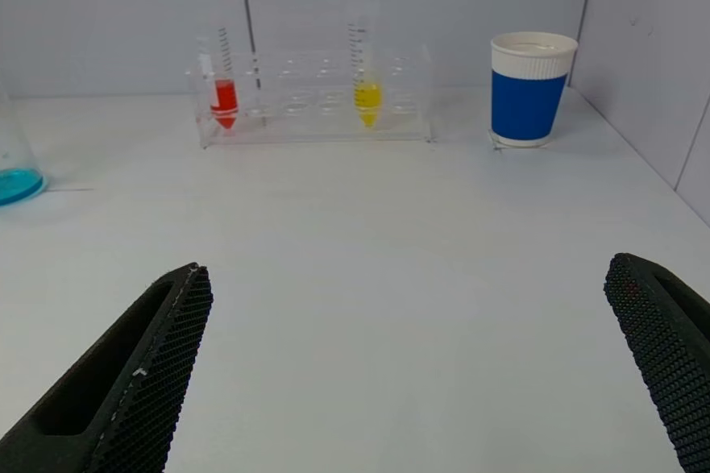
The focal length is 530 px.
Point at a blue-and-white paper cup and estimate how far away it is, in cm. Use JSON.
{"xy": [534, 55], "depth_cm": 44.4}
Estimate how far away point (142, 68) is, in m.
0.658
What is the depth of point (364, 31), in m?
0.617
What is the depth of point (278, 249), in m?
0.381
